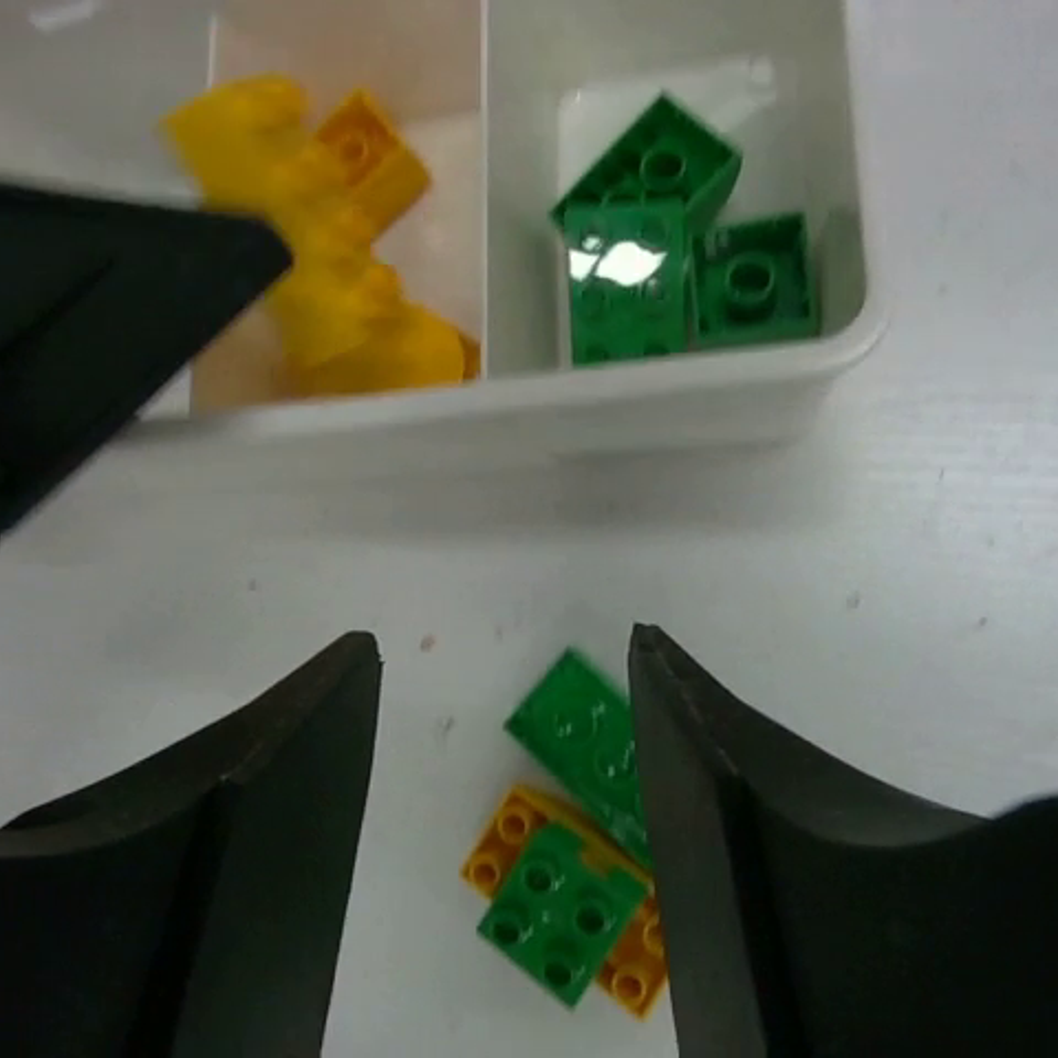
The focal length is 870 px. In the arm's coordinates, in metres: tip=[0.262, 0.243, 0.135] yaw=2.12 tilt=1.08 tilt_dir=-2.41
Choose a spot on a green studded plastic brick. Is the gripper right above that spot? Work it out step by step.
Green studded plastic brick: at (556, 915)
Where the gripper would land: (645, 665)
Offset right in the picture ~ -0.019 m
Offset up in the picture ~ -0.065 m
Picture right, in the arm's axes = (cos(yaw), sin(yaw)) = (cos(2.12), sin(2.12)) = (-0.522, 0.853)
Picture up, in the arm's axes = (-sin(yaw), cos(yaw)) = (-0.853, -0.522)
Move = offset right * picture right + offset up * picture up = -0.019 * (-0.522, 0.853) + (-0.065) * (-0.853, -0.522) = (0.065, 0.018) m
New position = tip + move = (0.262, 0.243) + (0.065, 0.018) = (0.327, 0.261) m
Length of the move = sqrt(0.065**2 + 0.018**2) = 0.067 m
Lined up (within 0.02 m)? 0.067 >= 0.02, so no
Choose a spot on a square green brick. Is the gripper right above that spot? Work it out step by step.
Square green brick: at (629, 252)
Where the gripper would land: (645, 665)
Offset right in the picture ~ 0.008 m
Offset up in the picture ~ 0.107 m
Picture right, in the arm's axes = (cos(yaw), sin(yaw)) = (cos(2.12), sin(2.12)) = (-0.522, 0.853)
Picture up, in the arm's axes = (-sin(yaw), cos(yaw)) = (-0.853, -0.522)
Move = offset right * picture right + offset up * picture up = 0.008 * (-0.522, 0.853) + 0.107 * (-0.853, -0.522) = (-0.095, -0.049) m
New position = tip + move = (0.262, 0.243) + (-0.095, -0.049) = (0.167, 0.194) m
Length of the move = sqrt((-0.095)**2 + (-0.049)**2) = 0.107 m
Lined up (within 0.02 m)? 0.107 >= 0.02, so no
